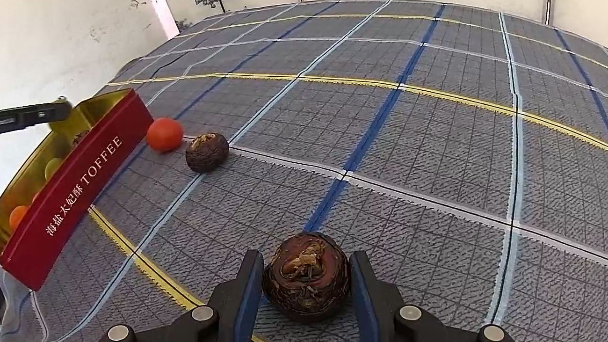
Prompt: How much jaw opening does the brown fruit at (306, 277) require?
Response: Somewhere near 3.5 centimetres.

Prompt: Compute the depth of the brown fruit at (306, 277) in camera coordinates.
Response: The brown fruit at (306, 277) sits about 10.7 centimetres away.

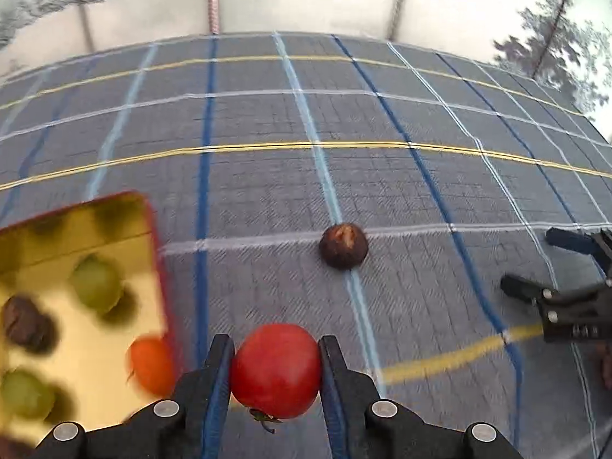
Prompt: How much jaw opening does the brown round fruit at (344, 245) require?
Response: Somewhere near 3.5 centimetres.

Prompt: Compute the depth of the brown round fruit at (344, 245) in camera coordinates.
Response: The brown round fruit at (344, 245) sits about 22.5 centimetres away.

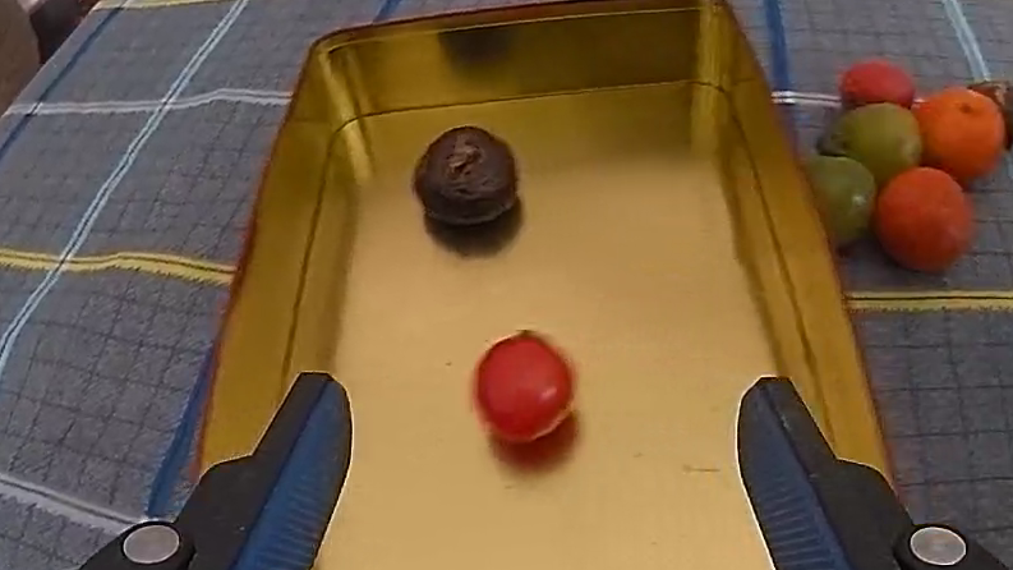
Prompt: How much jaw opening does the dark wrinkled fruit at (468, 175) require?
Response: Somewhere near 4.0 centimetres.

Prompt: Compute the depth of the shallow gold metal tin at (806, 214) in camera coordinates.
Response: The shallow gold metal tin at (806, 214) sits about 23.2 centimetres away.

